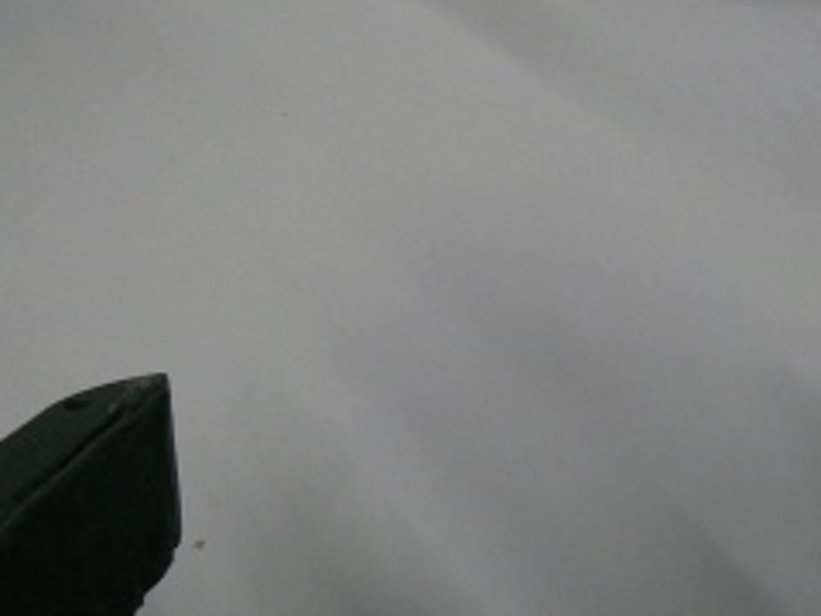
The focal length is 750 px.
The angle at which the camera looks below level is 52°.
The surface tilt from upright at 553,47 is 90°.
